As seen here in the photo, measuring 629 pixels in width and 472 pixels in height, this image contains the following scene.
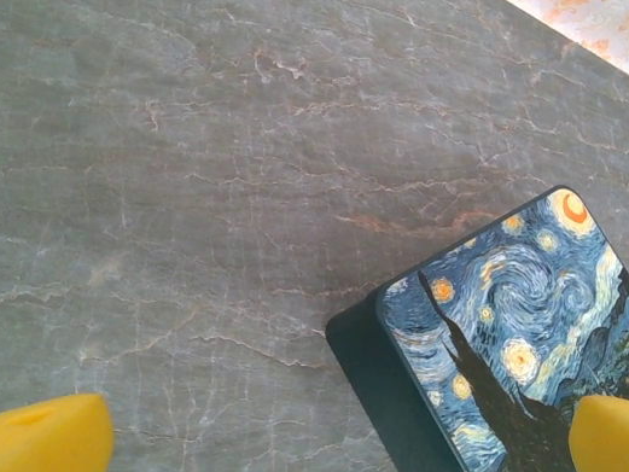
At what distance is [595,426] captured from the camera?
0.274 ft

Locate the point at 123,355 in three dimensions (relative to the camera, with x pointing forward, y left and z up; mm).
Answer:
(247, 98, -62)

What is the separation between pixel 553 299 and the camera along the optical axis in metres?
0.259

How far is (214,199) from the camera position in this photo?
295mm

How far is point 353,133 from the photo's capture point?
1.148 ft

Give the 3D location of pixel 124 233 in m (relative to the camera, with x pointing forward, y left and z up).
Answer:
(0.270, 0.106, 0.001)

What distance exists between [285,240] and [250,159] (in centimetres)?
5.9

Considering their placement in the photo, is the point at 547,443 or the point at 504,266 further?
the point at 504,266

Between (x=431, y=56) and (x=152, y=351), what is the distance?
0.327 m

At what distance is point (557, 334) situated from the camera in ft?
0.824

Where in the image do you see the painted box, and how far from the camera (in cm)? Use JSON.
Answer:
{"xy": [522, 351], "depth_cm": 24.0}

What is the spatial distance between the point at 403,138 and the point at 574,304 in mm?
172

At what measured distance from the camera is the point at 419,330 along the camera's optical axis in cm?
22.4

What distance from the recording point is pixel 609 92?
1.594 ft

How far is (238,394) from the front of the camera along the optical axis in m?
0.259

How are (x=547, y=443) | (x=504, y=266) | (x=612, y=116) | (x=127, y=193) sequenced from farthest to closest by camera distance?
(x=612, y=116)
(x=127, y=193)
(x=504, y=266)
(x=547, y=443)

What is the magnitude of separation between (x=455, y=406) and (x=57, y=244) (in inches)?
8.63

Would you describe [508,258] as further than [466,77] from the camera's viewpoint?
No
